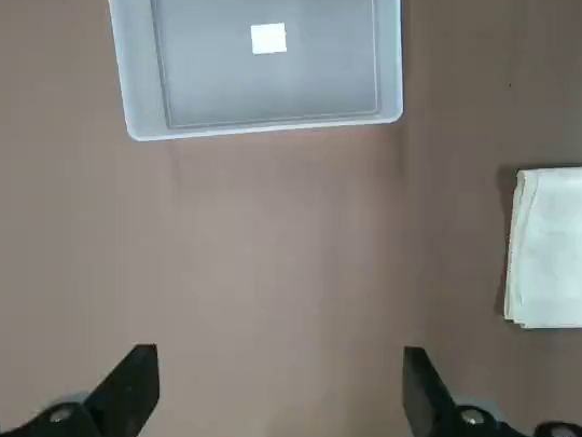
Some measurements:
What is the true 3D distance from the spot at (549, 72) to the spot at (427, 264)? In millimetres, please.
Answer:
Roughly 308mm.
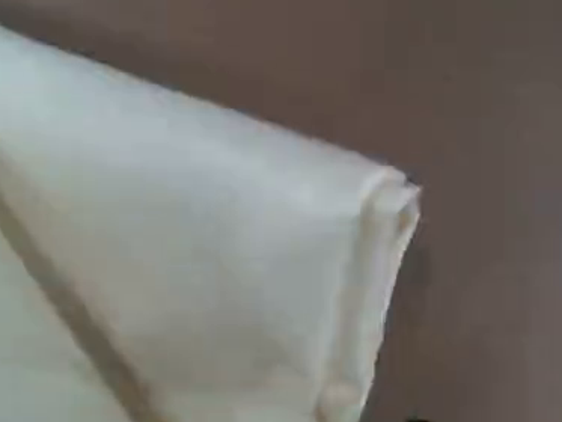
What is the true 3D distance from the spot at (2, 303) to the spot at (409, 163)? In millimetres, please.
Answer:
Roughly 130mm.
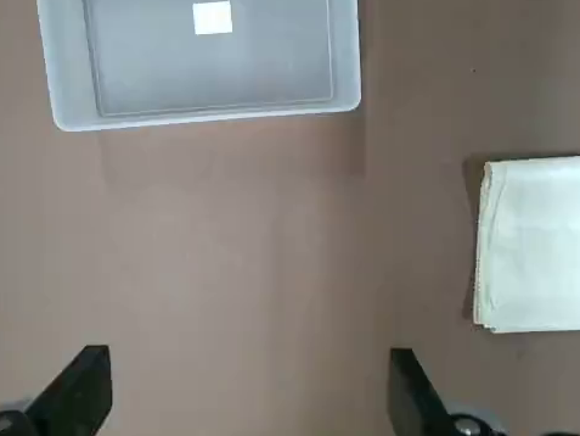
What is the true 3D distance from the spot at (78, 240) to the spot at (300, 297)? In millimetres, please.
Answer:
Roughly 303mm.
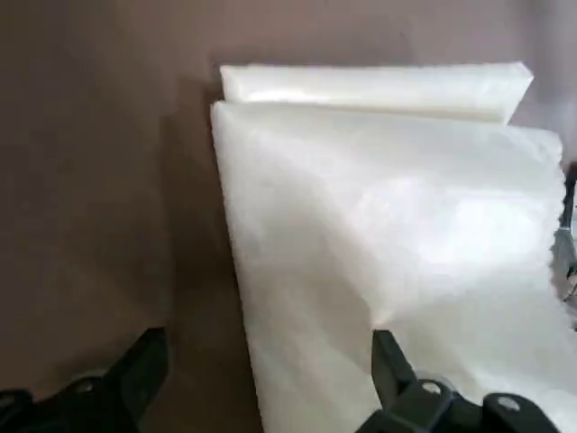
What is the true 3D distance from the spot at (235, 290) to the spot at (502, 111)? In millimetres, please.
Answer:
Roughly 169mm.
